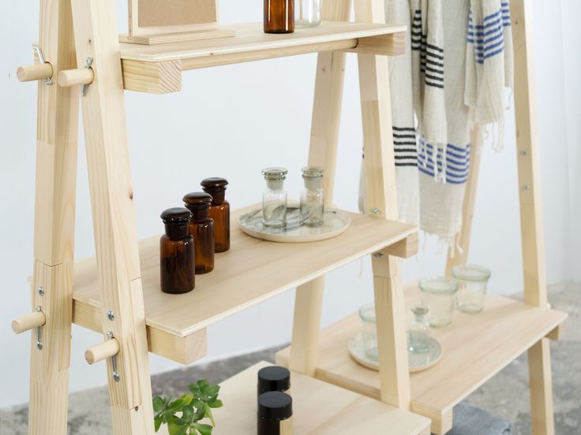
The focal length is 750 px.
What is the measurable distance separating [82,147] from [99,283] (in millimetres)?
1467

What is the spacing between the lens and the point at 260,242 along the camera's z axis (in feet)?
4.54

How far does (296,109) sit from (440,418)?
4.94ft

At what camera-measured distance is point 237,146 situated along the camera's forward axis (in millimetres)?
2727

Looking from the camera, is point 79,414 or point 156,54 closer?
point 156,54

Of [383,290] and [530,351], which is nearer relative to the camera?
[383,290]

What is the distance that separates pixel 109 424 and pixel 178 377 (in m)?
0.37

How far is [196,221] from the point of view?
121 centimetres

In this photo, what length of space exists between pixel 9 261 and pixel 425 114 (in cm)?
143

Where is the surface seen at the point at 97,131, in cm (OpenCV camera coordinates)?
(-25, -11, 97)

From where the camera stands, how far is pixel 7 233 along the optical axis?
7.78ft

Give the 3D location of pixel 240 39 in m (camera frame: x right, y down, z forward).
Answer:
(-0.08, -0.27, 1.13)

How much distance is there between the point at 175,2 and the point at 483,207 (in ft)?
8.70

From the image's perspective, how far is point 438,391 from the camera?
171cm

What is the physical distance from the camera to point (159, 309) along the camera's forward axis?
1.09m

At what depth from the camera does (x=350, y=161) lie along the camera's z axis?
3.01 m

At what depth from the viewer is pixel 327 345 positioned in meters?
1.95

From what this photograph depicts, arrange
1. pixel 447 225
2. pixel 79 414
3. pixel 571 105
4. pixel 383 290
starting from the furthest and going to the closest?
pixel 571 105 > pixel 79 414 > pixel 447 225 > pixel 383 290

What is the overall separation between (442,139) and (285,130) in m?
1.16

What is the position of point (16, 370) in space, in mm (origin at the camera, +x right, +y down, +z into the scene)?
(-915, 512, 2500)

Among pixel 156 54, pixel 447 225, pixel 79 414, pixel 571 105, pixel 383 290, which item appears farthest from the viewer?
pixel 571 105

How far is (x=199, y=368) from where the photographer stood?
288 centimetres
